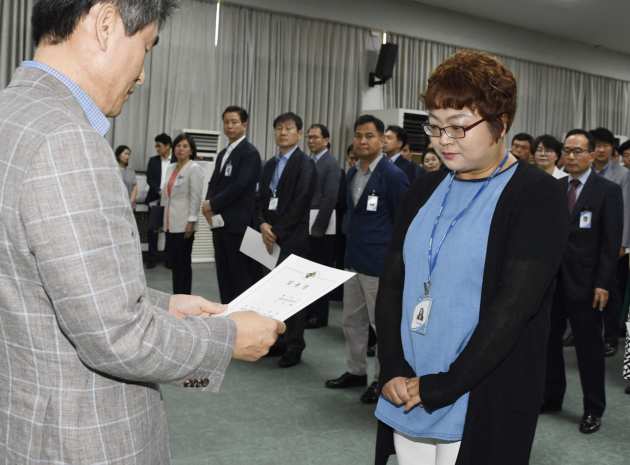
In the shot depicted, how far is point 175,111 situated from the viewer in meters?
8.51

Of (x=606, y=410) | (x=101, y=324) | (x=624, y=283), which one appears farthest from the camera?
(x=624, y=283)

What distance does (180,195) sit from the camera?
5.32 metres

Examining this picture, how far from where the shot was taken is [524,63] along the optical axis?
11.7 meters

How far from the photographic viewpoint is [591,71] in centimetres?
1261

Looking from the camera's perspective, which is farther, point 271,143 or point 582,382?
point 271,143

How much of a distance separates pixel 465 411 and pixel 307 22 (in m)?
8.68

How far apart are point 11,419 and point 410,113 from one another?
9.13m

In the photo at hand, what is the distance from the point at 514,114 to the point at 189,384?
112cm

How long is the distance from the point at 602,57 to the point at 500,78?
42.0ft

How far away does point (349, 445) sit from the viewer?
2.96 metres

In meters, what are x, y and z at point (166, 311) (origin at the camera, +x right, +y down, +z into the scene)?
(-0.26, 0.14, 1.09)

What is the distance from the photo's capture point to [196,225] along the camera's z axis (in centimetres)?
527

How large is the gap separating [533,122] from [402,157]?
23.8 feet

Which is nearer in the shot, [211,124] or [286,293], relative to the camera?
[286,293]

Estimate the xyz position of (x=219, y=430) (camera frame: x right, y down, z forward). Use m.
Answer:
(-0.47, 0.97, 3.04)

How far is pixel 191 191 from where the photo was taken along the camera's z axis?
210 inches

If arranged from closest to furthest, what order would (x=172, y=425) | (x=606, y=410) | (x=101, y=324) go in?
(x=101, y=324)
(x=172, y=425)
(x=606, y=410)

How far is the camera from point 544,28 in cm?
1130

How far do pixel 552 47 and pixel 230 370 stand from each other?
10394 millimetres

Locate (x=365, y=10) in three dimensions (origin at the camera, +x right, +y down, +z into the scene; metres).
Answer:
(0.79, -3.50, 9.70)

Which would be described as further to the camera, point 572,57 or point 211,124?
point 572,57

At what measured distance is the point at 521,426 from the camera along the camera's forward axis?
1.46 metres
